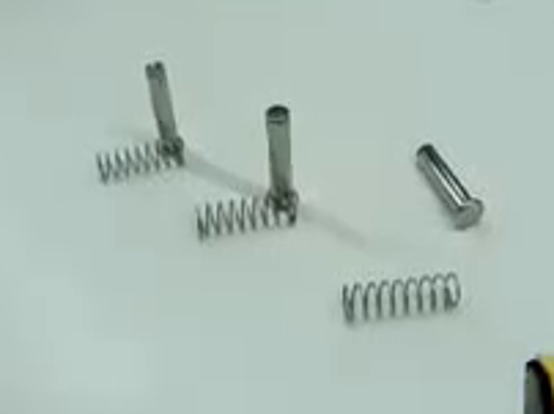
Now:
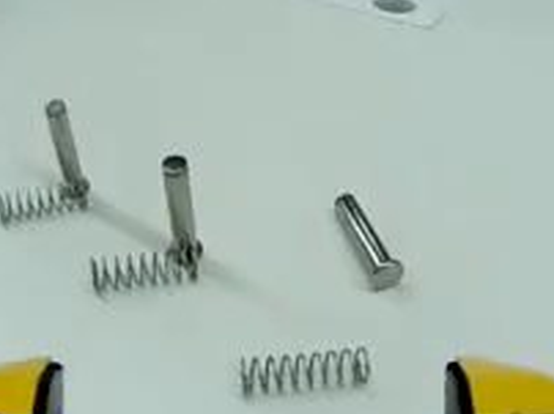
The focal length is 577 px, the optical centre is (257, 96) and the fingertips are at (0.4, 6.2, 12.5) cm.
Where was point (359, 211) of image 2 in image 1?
[439, 159]
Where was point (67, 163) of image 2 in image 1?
[164, 121]
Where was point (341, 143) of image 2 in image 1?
[417, 102]
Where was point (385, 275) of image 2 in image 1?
[467, 214]
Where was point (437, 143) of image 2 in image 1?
[505, 101]
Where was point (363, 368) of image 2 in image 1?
[453, 293]
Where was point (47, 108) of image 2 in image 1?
[148, 68]
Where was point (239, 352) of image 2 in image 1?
[341, 280]
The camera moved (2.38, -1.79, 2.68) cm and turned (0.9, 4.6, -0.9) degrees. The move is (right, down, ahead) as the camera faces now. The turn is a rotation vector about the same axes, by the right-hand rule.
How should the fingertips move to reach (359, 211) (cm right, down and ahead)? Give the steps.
Match in image 1: (439, 159)
Lens distortion: small
Corrected for the turn = (439, 159) rotated by (-0.9, -4.6, 0.9) degrees = (388, 169)
Shift in y = 169 − 211 = -42 px
Pixels from centre = 169 − 96 = 73 px
Depth = (focal length × move down − pixels from centre × move ahead) ÷ shift = (577 × (-1.79) − 73 × 2.68) ÷ (-42) = (-1032.83 − 195.64) ÷ (-42) = -1228.47 ÷ (-42) = 29.2 cm
Right of the camera ≈ 5.3 cm
Down from the camera ≈ 6.0 cm
Offset = (right, down, depth) − fingertips = (5.3, 6.0, 29.2) − (0.4, 6.2, 12.5) = (4.9, -0.2, 16.7) cm
Between the fingers? no
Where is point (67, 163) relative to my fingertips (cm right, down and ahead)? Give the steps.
Match in image 1: (164, 121)
Lens distortion: too large to triangulate
Estimated depth ≈ 30.4 cm
Right of the camera ≈ -10.5 cm
Down from the camera ≈ 3.7 cm
Offset = (right, down, depth) − fingertips = (-10.5, 3.7, 30.4) − (0.4, 6.2, 12.5) = (-10.9, -2.5, 17.9) cm
Between the fingers? no
